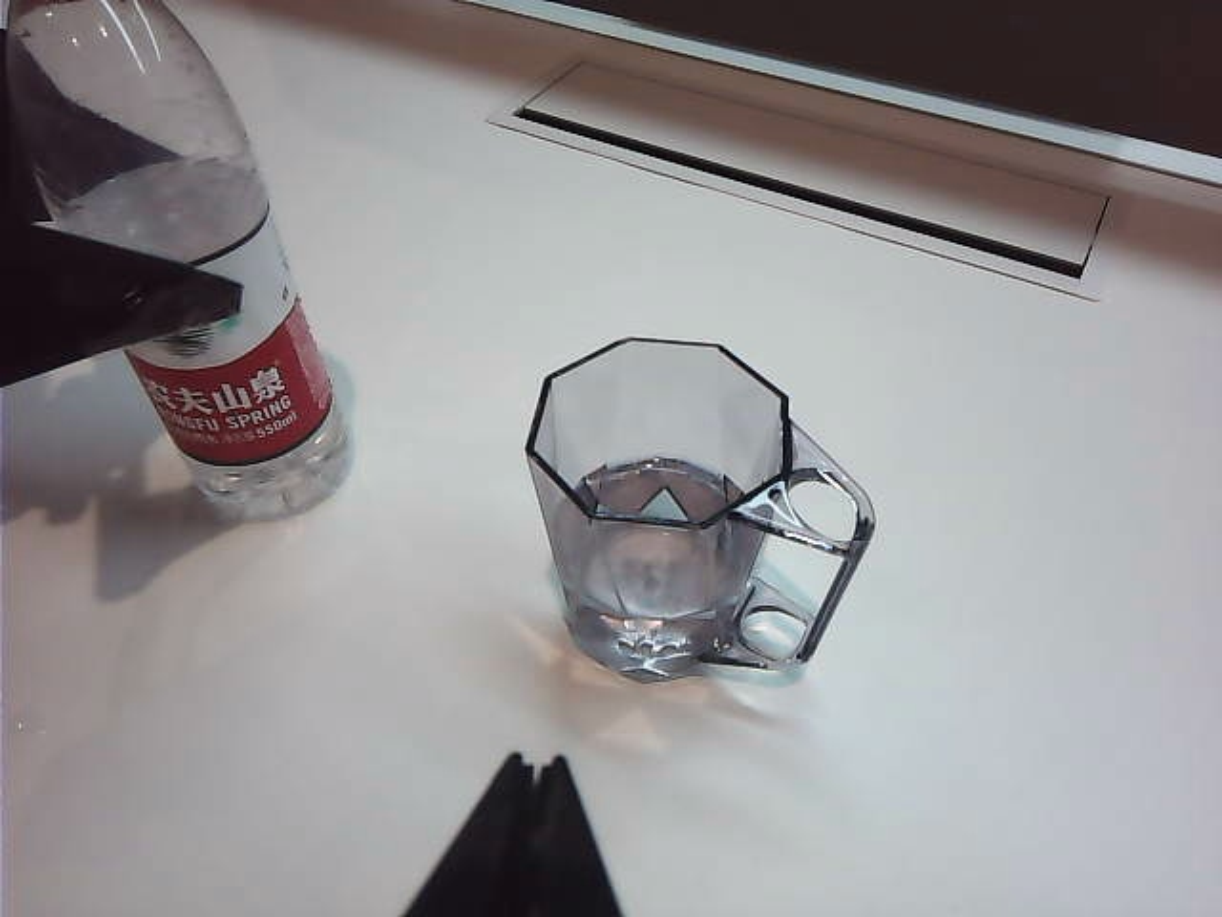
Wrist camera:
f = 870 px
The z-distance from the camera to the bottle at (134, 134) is 0.24 metres.
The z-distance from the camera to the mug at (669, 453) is 0.31 metres.
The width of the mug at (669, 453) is 0.09 metres.
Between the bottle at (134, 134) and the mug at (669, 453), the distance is 0.19 metres.
